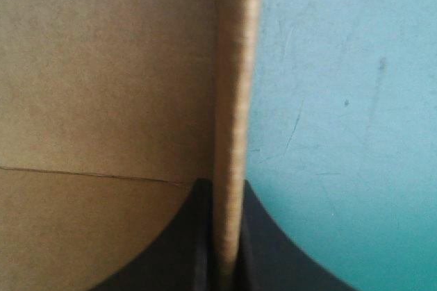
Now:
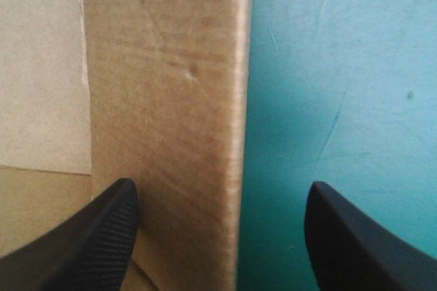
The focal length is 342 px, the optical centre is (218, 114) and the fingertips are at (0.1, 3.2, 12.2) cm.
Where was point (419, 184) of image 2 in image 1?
[354, 166]
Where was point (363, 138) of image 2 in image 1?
[315, 134]
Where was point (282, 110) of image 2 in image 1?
[259, 114]
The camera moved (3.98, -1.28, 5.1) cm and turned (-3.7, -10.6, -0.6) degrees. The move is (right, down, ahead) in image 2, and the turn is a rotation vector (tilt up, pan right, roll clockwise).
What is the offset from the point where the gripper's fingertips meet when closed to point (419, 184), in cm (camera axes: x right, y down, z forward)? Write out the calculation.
Match in image 1: (354, 166)
Lens distortion: small
Without the rotation = (354, 166) rotated by (3.7, 10.6, 0.6) degrees = (432, 149)
Parallax in y = 149 - 184 = -35 px
Pixels from centre = 149 - 114 = 35 px
Depth = (focal length × move down - pixels from centre × move ahead) / parallax = (342 × (-1.28) - 35 × 5.1) / (-35) = (-437.76 - 178.5) / (-35) = -616.26 / (-35) = 17.6 cm
Right of the camera = (x - centre x) × depth / focal length = (419 - 218) × 17.6 / 342 = 10.3 cm
Down from the camera = (y - centre y) × depth / focal length = (184 - 114) × 17.6 / 342 = 3.6 cm
From the fingertips = (right, down, depth) - fingertips = (10.3, 3.6, 17.6) - (0.1, 3.2, 12.2) = (10.2, 0.4, 5.4) cm
Between the fingers? no
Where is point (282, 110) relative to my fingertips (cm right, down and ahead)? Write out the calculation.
Match in image 1: (259, 114)
Lens distortion: small
Without the rotation = (259, 114) rotated by (3.7, 10.6, 0.6) degrees = (326, 92)
Parallax in x = 326 - 282 = 44 px
Pixels from centre = 326 - 218 = 108 px
Depth = (focal length × move right - pixels from centre × move ahead) / parallax = (342 × 3.98 - 108 × 5.1) / 44 = (1361.16 - 550.8) / 44 = 810.36 / 44 = 18.4 cm
Right of the camera = (x - centre x) × depth / focal length = (282 - 218) × 18.4 / 342 = 3.4 cm
Down from the camera = (y - centre y) × depth / focal length = (110 - 114) × 18.4 / 342 = -0.2 cm
From the fingertips = (right, down, depth) - fingertips = (3.4, -0.2, 18.4) - (0.1, 3.2, 12.2) = (3.3, -3.4, 6.2) cm
Between the fingers? no
